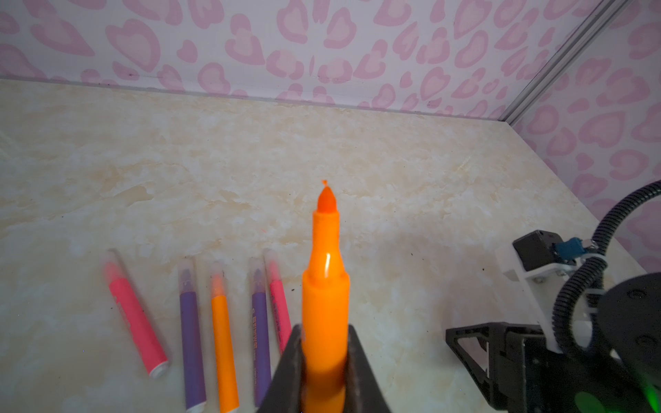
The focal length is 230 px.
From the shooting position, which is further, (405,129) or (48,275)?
(405,129)

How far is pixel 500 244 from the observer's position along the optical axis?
386 millimetres

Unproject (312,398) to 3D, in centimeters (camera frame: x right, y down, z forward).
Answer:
(-0.3, 5.0, 6.4)

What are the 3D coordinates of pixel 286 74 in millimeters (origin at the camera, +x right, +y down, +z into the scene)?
(-72, -254, 476)

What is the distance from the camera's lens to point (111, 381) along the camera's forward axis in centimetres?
19.9

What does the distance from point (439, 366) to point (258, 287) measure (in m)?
0.22

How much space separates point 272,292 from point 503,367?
0.721 feet

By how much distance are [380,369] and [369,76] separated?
51.2 cm

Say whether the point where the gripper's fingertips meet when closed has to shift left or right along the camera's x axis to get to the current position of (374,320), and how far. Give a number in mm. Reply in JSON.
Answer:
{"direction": "right", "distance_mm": 63}

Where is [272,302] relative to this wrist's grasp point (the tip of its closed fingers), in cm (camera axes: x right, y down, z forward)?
(-5.3, 4.9, 16.2)

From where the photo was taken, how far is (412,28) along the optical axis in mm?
457

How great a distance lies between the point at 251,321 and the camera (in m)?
0.25

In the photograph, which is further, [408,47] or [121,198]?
[408,47]

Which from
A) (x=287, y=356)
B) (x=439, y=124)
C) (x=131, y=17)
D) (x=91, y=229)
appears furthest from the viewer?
(x=439, y=124)

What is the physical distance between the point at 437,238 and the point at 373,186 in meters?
0.13

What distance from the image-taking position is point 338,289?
0.221 feet

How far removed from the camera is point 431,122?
22.14 inches

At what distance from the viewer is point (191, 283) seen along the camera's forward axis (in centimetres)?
24.8

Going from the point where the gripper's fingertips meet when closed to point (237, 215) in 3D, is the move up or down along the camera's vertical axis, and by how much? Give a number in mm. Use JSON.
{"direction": "up", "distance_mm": 39}

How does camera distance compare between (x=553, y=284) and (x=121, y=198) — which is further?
(x=121, y=198)

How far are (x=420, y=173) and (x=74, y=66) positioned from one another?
0.64m

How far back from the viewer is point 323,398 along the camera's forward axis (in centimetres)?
6.5

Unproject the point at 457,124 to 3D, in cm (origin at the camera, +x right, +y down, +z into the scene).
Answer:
(34.2, -19.3, 58.4)

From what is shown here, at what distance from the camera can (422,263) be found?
0.33 meters

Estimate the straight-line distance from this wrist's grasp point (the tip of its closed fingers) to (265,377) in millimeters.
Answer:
162

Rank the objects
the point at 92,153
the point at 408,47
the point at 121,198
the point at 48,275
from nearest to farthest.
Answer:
the point at 48,275 < the point at 121,198 < the point at 92,153 < the point at 408,47

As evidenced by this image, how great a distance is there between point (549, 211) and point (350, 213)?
1.406ft
